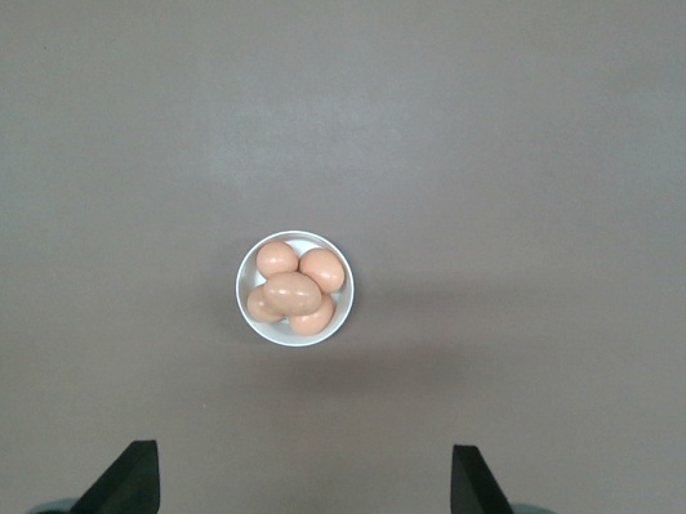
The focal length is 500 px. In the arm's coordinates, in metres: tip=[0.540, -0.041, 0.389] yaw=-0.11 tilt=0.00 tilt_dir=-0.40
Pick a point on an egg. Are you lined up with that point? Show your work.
Egg: at (320, 264)
Spot straight below the gripper: (327, 291)
Error right in the image ≈ -0.007 m
Error up in the image ≈ 0.027 m
Image right, in the arm's axes = (cos(yaw), sin(yaw)) = (cos(-0.11), sin(-0.11)) = (0.994, -0.110)
Image up, in the arm's axes = (-sin(yaw), cos(yaw)) = (0.110, 0.994)
Move = error right × image right + error up × image up = -0.007 × (0.994, -0.110) + 0.027 × (0.110, 0.994) = (-0.004, 0.028) m
Target = tip + move = (0.540, -0.041) + (-0.004, 0.028) = (0.536, -0.013) m
Length of the move = √((-0.004)² + 0.028²) = 0.028 m
Lined up (within 0.02 m)? 0.028 ≥ 0.02, so no
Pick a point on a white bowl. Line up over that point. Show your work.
White bowl: at (303, 241)
Spot straight below the gripper: (327, 291)
Error right in the image ≈ -0.026 m
Error up in the image ≈ 0.049 m
Image right, in the arm's axes = (cos(yaw), sin(yaw)) = (cos(-0.11), sin(-0.11)) = (0.994, -0.110)
Image up, in the arm's axes = (-sin(yaw), cos(yaw)) = (0.110, 0.994)
Move = error right × image right + error up × image up = -0.026 × (0.994, -0.110) + 0.049 × (0.110, 0.994) = (-0.020, 0.052) m
Target = tip + move = (0.540, -0.041) + (-0.020, 0.052) = (0.520, 0.011) m
Length of the move = √((-0.020)² + 0.052²) = 0.056 m
Already lined up (within 0.02 m)? 0.056 ≥ 0.02, so no
